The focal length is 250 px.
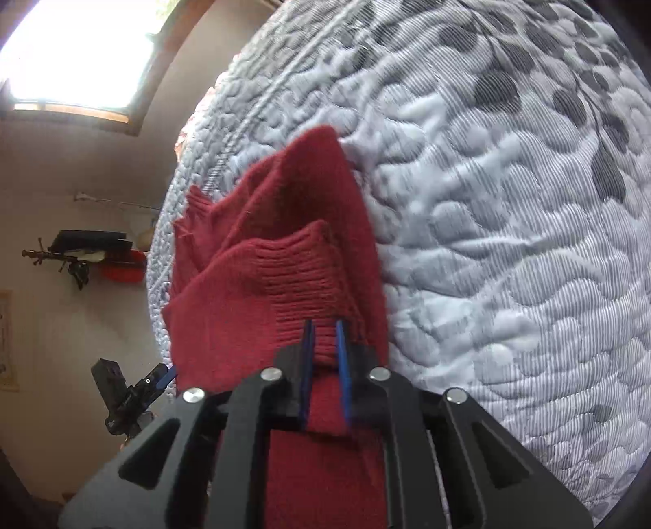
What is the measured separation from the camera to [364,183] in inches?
5.12

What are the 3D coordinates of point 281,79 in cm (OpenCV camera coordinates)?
(-3.9, -15.7, 16.4)

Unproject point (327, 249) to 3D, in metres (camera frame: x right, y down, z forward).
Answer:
(0.000, -0.009, 0.130)

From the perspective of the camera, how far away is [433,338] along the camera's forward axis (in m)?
0.109

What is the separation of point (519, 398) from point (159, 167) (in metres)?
2.617

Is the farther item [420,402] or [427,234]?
[427,234]

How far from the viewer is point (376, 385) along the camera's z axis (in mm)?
73

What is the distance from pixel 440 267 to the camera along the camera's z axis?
0.107 metres

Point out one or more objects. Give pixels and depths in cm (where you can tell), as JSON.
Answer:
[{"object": "sweater", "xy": [284, 243]}, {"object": "quilt", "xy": [508, 243], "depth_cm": 8.4}]

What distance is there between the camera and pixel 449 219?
0.101 m

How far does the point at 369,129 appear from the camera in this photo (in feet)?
0.400

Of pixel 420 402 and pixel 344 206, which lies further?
pixel 344 206

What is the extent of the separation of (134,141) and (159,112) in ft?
1.241

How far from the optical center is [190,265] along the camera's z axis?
12.61 inches

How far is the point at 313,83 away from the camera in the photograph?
0.143 m

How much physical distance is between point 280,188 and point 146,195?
2739mm

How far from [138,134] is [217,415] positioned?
2.327 m

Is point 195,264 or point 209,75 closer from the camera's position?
point 195,264
